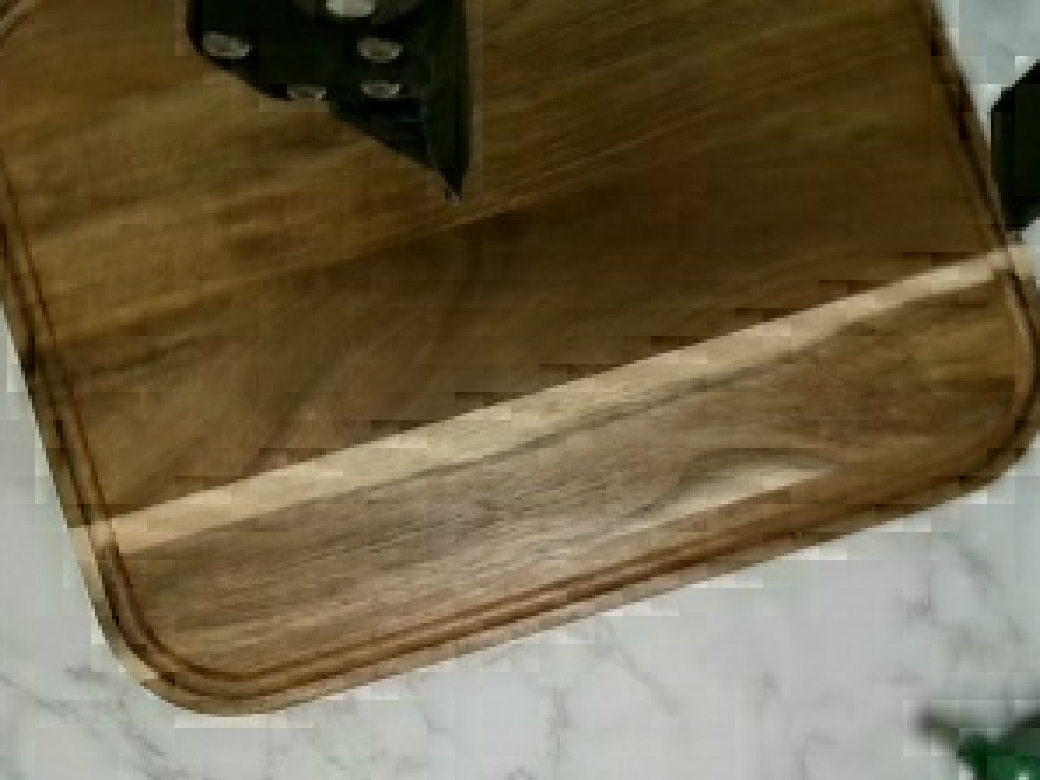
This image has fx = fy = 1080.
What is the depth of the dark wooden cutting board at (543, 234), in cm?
43.0
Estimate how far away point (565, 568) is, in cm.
42.0
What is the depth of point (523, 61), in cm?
43.6
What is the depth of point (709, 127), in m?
0.44
